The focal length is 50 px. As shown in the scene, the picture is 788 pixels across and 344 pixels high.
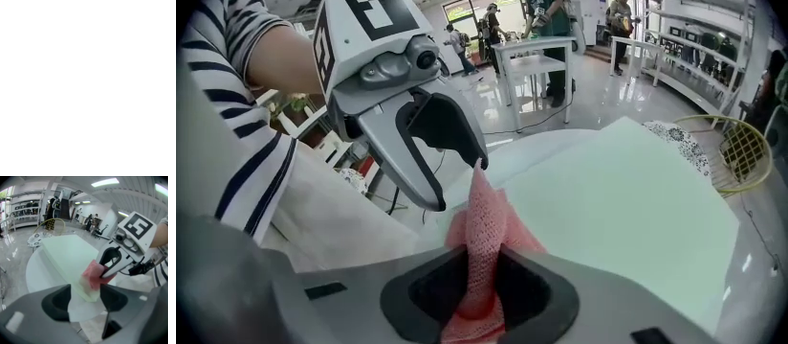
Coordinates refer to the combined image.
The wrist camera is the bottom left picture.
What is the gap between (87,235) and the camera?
113.46 inches

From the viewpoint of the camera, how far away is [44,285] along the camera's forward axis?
0.408 feet

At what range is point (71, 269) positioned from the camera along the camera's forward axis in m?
0.152

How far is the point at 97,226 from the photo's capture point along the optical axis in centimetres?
303.6

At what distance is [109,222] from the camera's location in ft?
9.748

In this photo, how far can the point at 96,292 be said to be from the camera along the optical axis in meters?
0.129

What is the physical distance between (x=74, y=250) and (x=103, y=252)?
12.6cm

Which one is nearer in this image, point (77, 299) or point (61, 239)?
point (77, 299)

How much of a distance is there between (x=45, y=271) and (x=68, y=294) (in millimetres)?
138

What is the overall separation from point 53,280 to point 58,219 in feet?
2.940

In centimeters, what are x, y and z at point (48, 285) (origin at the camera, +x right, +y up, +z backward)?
(-11.4, -8.0, -13.0)

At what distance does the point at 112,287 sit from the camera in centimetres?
6.3

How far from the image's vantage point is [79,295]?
146 millimetres

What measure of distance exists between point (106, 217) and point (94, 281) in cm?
413.4

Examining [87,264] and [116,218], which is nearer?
[87,264]

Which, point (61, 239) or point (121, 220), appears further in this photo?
point (121, 220)

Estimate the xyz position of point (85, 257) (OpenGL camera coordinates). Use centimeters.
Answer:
(0.8, 1.2, -21.5)
